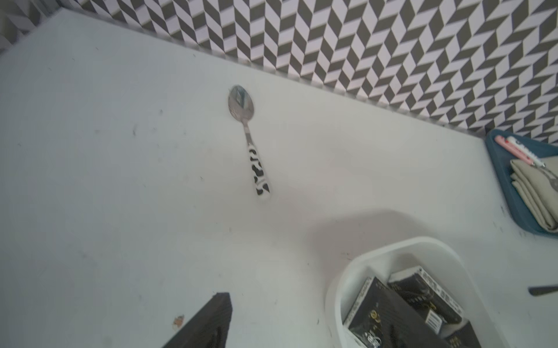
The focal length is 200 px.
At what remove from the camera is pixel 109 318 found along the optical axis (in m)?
0.19

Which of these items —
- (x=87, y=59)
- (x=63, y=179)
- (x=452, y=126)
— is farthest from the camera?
(x=452, y=126)

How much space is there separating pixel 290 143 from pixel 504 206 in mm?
413

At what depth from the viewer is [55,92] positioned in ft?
0.90

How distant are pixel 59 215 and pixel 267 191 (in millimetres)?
231

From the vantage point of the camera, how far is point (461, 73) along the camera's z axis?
1.245ft

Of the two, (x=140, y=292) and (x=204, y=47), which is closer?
(x=140, y=292)

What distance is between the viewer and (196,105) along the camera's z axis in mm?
313

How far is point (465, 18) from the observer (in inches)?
12.30

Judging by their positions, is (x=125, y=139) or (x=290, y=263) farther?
(x=125, y=139)

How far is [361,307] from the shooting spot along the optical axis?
212 mm

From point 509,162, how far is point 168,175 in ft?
2.07

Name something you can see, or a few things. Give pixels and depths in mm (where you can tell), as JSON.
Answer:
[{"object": "black-and-white handle", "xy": [258, 170], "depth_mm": 279}, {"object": "dark packets", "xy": [380, 313]}, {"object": "box wall", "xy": [337, 289], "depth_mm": 201}]

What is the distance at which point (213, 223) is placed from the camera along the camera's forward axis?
9.54 inches

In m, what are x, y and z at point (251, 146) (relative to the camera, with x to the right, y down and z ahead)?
(-0.056, -0.049, 0.298)

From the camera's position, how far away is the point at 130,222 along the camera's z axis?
224mm

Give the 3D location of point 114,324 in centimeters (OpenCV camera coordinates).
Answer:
(-16.8, 13.0, 18.7)

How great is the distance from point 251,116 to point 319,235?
0.20 metres
